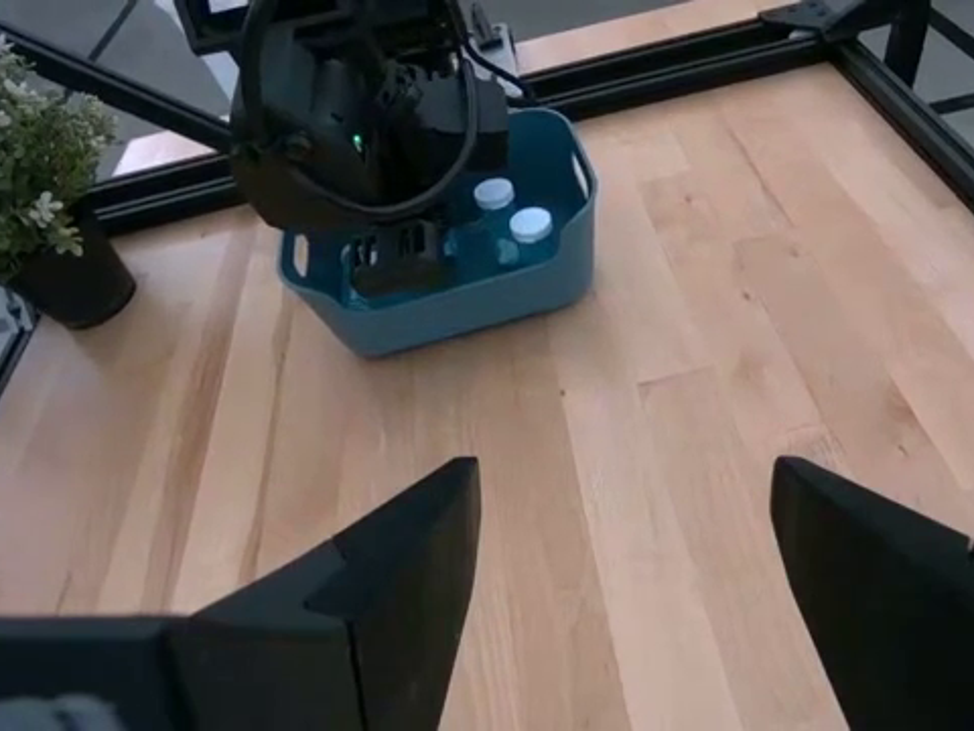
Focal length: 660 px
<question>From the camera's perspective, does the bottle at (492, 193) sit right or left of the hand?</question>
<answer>left</answer>
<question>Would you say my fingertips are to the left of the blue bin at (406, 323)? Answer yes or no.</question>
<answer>no</answer>
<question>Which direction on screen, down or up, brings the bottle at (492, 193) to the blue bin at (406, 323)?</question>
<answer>down</answer>
